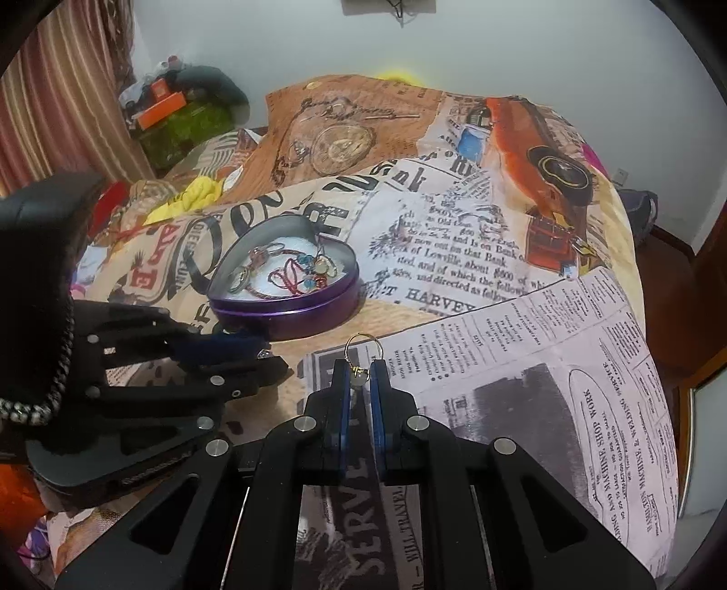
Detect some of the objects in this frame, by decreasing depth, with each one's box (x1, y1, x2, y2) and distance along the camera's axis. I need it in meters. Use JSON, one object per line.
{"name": "orange box", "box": [137, 92, 187, 130], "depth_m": 0.927}
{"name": "yellow cloth", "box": [144, 176, 223, 225], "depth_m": 0.534}
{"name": "purple heart-shaped tin", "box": [207, 214, 362, 341], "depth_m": 0.166}

